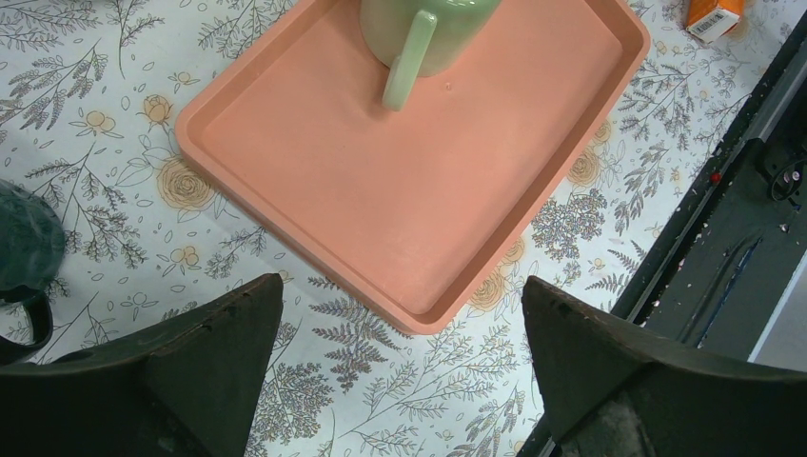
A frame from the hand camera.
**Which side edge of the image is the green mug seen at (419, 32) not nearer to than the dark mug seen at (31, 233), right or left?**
Left

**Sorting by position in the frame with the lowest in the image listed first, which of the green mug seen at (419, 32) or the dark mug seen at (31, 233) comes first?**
The dark mug

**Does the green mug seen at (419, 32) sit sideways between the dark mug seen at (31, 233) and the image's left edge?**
No

